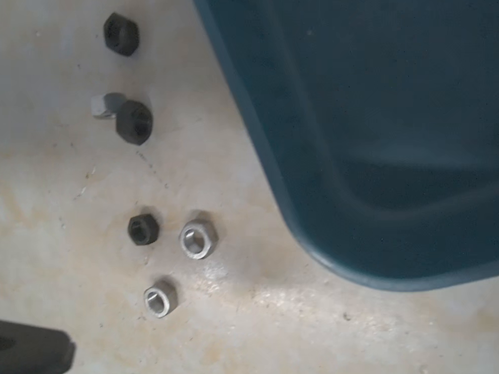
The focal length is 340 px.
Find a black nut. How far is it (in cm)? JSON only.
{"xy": [120, 30], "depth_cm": 22.0}
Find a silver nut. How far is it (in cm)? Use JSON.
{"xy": [197, 237], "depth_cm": 24.2}
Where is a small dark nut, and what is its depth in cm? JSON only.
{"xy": [143, 226], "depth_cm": 25.8}
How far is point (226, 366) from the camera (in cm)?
26.6
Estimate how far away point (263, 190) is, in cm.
21.7
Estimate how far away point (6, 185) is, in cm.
32.5
